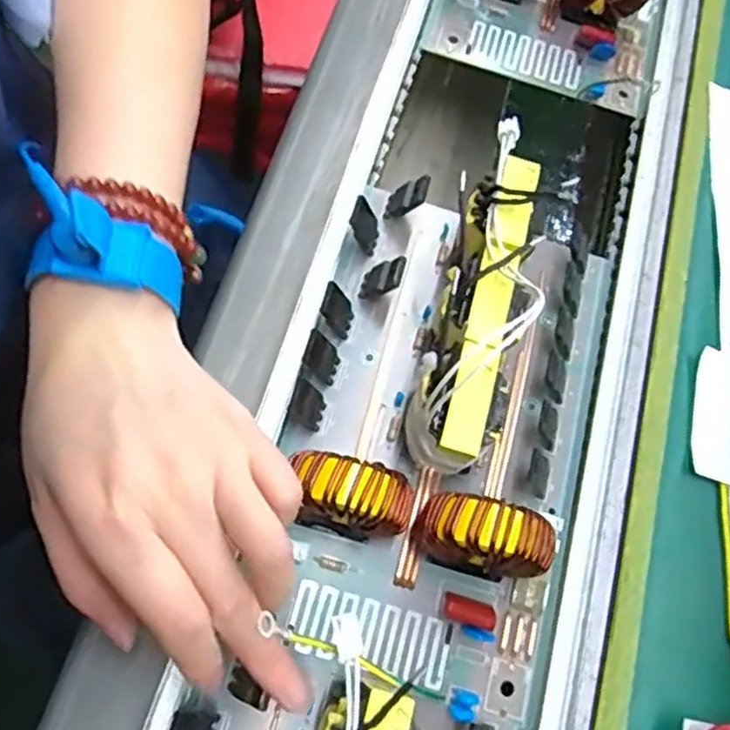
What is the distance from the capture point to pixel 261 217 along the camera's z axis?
1.091ft

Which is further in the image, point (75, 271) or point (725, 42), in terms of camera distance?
point (725, 42)

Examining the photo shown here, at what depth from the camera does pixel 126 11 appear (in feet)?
0.95

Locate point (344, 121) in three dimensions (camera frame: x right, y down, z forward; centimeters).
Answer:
(-1.1, -12.6, 36.0)

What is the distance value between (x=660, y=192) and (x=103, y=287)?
0.919 ft

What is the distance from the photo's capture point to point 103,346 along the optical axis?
0.783ft

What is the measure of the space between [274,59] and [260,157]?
0.11m

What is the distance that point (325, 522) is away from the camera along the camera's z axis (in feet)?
0.96

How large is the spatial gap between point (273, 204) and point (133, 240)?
10.1cm

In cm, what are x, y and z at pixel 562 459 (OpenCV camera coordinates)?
(9.1, 4.4, 31.8)

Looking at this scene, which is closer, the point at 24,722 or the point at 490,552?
the point at 490,552

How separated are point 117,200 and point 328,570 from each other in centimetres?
16.9

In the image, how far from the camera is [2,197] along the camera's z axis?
248mm

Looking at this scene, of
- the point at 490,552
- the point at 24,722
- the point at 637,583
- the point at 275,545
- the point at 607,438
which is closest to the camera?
the point at 275,545

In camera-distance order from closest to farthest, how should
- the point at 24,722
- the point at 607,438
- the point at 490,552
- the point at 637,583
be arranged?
the point at 490,552 → the point at 637,583 → the point at 607,438 → the point at 24,722

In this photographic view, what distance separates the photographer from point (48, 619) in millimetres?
387

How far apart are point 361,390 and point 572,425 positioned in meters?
0.10

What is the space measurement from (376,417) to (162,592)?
0.13 meters

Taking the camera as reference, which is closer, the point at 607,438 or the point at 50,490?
the point at 50,490

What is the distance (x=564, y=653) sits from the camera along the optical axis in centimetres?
28.7

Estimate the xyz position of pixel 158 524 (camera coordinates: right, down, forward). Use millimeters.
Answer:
(-65, 50, 220)

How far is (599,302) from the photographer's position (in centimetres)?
35.2

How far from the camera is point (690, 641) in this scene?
287 mm
